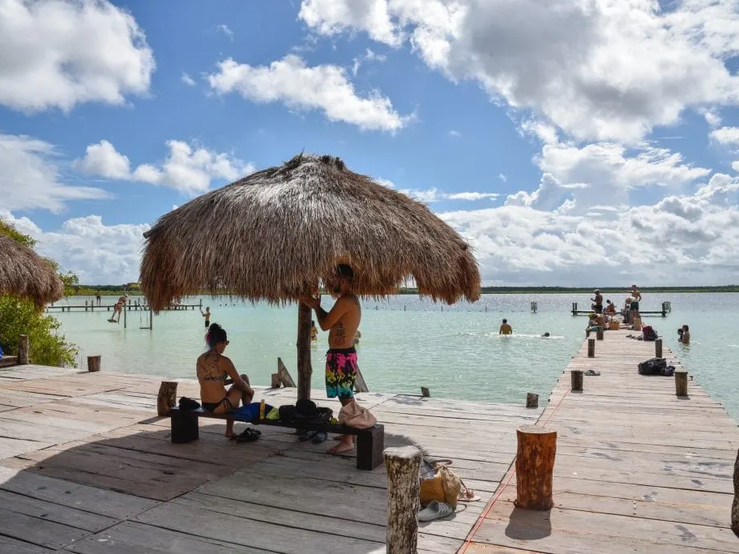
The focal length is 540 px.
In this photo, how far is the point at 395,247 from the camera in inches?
200

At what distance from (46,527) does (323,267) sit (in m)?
2.76

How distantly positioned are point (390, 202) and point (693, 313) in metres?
79.5

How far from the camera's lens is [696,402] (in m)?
8.51

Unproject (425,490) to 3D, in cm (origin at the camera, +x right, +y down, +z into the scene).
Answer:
(41, 160, 402)

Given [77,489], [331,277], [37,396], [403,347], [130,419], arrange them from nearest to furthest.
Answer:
1. [77,489]
2. [331,277]
3. [130,419]
4. [37,396]
5. [403,347]

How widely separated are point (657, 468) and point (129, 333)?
1592 inches

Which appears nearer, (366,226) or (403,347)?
(366,226)

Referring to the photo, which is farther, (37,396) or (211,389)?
(37,396)

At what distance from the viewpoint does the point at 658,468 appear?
16.9ft

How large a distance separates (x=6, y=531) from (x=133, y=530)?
2.76 ft

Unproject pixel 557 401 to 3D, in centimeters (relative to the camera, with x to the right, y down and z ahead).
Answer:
(303, 200, 870)

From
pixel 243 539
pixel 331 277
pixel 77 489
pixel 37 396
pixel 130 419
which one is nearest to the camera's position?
pixel 243 539

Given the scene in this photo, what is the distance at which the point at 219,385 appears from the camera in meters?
5.37

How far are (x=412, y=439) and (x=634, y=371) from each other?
27.7ft

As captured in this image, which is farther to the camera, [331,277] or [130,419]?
[130,419]

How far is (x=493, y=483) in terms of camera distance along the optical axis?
15.1ft

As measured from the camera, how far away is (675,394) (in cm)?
922

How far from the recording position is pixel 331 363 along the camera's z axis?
17.3ft

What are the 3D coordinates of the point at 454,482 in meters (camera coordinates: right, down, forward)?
(0.64, 1.55, 4.05)

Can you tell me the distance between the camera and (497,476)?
4.75m

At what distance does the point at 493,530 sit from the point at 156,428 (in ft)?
14.0

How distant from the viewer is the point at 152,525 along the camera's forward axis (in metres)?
3.63
